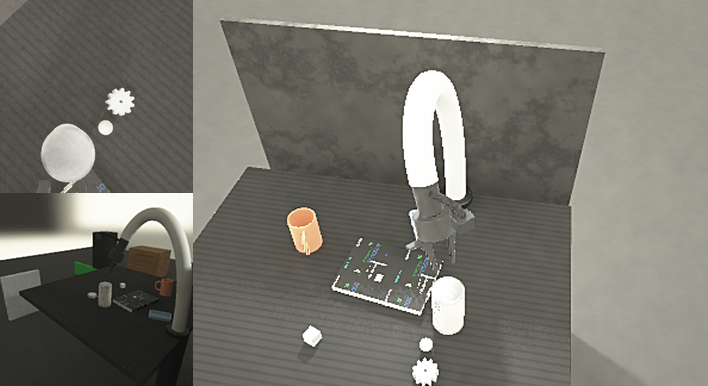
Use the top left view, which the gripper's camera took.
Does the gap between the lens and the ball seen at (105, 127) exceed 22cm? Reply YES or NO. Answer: YES
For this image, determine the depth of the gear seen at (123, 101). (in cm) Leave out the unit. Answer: 34.1
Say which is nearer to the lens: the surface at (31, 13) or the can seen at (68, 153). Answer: can seen at (68, 153)
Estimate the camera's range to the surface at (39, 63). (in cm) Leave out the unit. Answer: 33.6
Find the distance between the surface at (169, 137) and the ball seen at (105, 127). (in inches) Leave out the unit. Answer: 5.2
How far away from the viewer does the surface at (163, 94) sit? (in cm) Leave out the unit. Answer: 37.4
